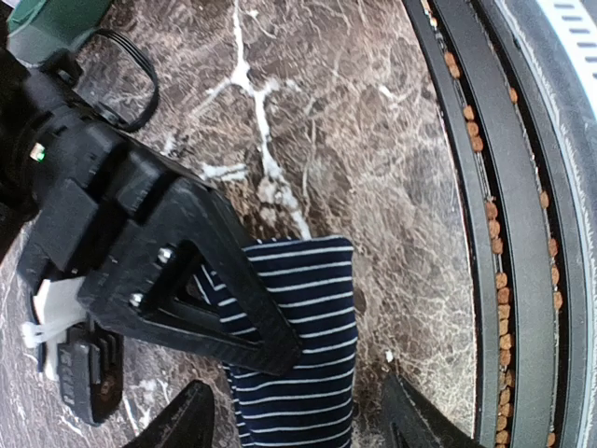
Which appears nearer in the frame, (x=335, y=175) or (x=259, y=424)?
(x=259, y=424)

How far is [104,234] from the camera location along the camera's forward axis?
9.5cm

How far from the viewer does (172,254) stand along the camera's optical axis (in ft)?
0.344

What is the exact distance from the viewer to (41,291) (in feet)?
0.353

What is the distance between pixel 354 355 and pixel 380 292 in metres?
0.033

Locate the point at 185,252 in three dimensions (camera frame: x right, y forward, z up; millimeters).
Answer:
(-40, 117, -10)

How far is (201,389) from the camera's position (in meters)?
0.081

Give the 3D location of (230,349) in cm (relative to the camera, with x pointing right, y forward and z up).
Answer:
(-2.2, 11.2, -4.6)

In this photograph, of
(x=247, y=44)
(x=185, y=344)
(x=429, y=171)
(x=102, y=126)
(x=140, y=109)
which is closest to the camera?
(x=102, y=126)

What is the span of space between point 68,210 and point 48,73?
0.108 meters

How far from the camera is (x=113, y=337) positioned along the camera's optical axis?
135mm

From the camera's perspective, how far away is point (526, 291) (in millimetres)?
117

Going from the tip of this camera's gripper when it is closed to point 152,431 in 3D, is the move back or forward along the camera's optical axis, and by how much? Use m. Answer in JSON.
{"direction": "back", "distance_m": 0.033}

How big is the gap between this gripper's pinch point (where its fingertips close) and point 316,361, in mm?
25

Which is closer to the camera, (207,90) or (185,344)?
(185,344)

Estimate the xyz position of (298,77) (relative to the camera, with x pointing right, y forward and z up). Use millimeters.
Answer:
(5, 175, 87)

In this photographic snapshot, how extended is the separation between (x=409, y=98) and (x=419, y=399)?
0.457ft

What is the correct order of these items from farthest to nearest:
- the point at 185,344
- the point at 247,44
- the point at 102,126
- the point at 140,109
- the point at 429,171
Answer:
the point at 140,109 > the point at 247,44 > the point at 429,171 > the point at 185,344 > the point at 102,126

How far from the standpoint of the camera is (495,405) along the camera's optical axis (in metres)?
0.112

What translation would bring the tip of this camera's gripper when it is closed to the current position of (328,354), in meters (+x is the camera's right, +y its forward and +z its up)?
(0.012, 0.025, 0.004)

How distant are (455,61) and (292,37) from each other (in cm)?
10.1

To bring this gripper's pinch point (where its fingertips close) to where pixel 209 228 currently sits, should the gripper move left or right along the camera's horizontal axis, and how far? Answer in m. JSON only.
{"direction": "left", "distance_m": 0.030}

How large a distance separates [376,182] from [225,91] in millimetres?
114

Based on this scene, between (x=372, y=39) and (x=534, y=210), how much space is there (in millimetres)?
128

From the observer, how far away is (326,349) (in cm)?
11.7

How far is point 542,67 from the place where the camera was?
120mm
